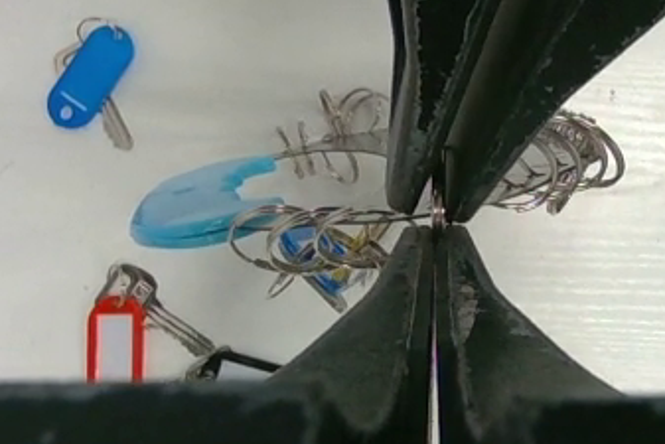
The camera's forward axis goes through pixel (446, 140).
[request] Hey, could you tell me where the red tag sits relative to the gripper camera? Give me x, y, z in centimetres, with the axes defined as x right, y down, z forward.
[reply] (-13.3, 7.2, 30.7)
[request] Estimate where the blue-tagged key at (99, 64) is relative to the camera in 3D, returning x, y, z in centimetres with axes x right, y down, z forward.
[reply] (-14.6, -3.2, 32.3)
